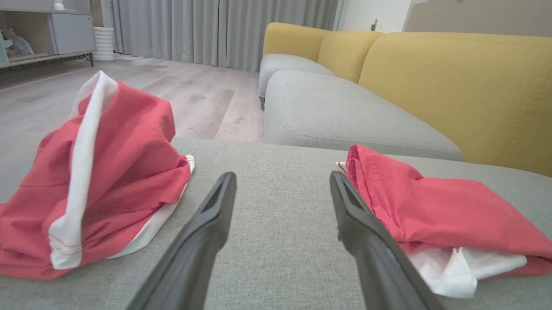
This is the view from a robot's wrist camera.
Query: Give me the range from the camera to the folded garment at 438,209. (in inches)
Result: Approx. 9.0in
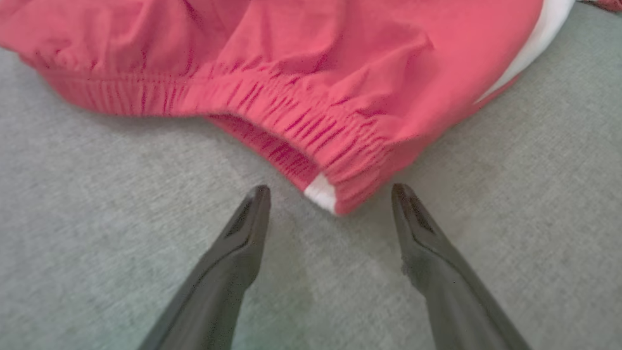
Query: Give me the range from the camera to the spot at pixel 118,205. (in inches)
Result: Approx. 4.4in
